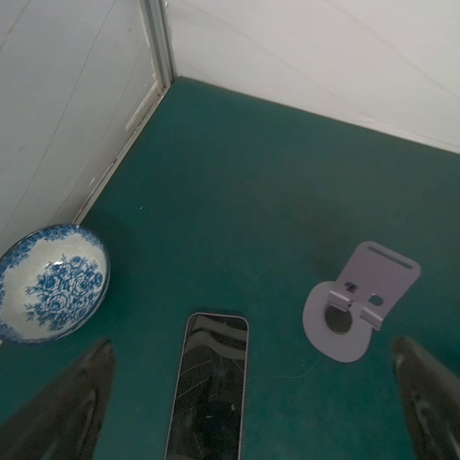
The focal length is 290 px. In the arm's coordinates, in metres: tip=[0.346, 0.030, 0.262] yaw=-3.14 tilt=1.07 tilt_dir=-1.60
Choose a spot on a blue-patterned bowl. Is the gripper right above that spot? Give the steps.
Blue-patterned bowl: pixel (48, 284)
Going straight down, the gripper lands at: (238, 388)
Gap right in the picture ≈ -0.228 m
Gap up in the picture ≈ 0.095 m
Picture right, in the arm's axes = (cos(yaw), sin(yaw)) = (cos(-3.14), sin(-3.14)) = (-1.000, -0.002)
Picture up, in the arm's axes = (-sin(yaw), cos(yaw)) = (0.002, -1.000)
Move = gap right * picture right + gap up * picture up = -0.228 * (-1.000, -0.002) + 0.095 * (0.002, -1.000) = (0.228, -0.095) m
Goal = tip + move = (0.346, 0.030) + (0.228, -0.095) = (0.574, -0.065) m
Length of the move = sqrt(0.228^2 + (-0.095)^2) = 0.247 m
Lined up (within 0.02 m)? 0.247 >= 0.02, so no
